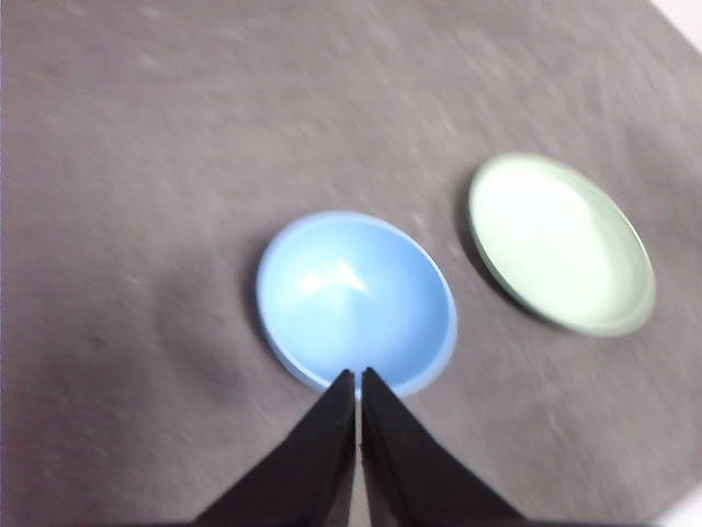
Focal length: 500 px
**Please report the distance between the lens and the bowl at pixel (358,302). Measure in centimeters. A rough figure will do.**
38

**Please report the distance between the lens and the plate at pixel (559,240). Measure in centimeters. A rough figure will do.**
51

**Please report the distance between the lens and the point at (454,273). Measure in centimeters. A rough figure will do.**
44

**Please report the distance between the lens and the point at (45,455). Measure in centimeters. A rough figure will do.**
27

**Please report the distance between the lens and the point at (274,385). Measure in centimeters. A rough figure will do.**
33

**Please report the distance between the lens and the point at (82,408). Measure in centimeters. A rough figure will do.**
29

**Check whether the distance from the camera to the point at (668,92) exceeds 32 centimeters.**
yes

